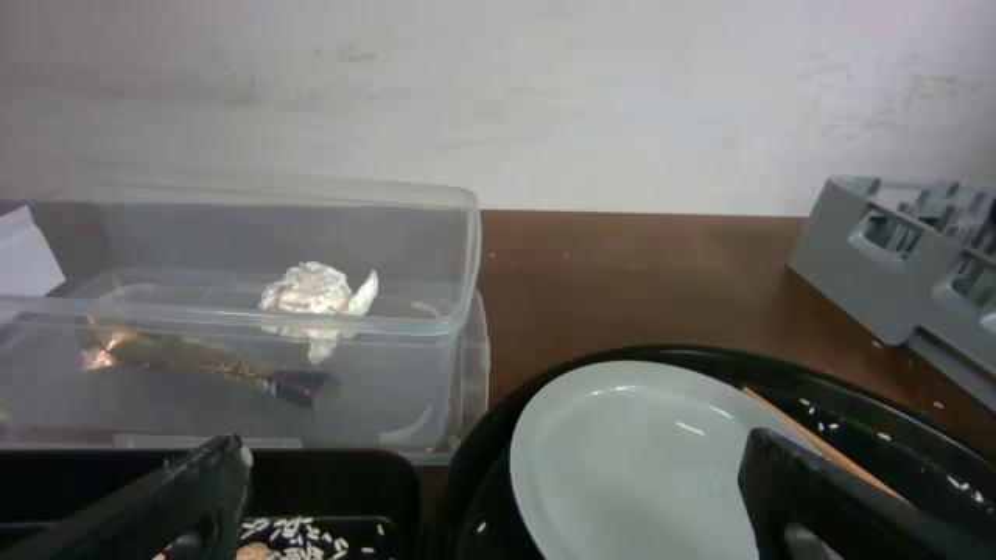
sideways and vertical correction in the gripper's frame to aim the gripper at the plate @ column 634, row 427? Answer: 8.8 centimeters to the right / 15.7 centimeters down
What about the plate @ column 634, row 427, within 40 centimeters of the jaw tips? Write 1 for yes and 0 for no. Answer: 1
